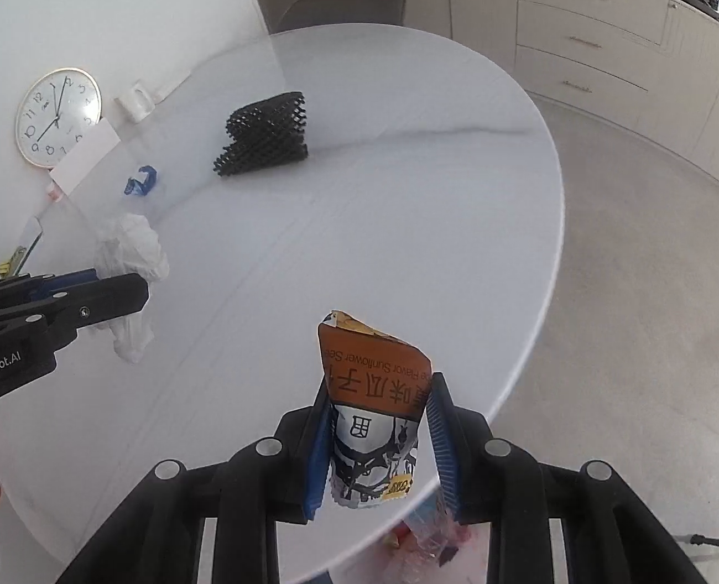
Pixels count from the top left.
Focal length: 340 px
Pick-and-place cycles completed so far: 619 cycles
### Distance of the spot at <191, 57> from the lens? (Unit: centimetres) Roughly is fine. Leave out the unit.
76

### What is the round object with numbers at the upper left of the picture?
A clock

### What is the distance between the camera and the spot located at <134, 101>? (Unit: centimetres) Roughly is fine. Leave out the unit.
60

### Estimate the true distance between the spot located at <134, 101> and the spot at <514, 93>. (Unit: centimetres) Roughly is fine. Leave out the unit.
82

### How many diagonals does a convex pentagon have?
Five diagonals

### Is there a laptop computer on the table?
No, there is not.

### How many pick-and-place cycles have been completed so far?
619 cycles

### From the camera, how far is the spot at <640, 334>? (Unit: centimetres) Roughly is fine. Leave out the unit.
86

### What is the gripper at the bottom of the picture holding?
A sunflower seed packet

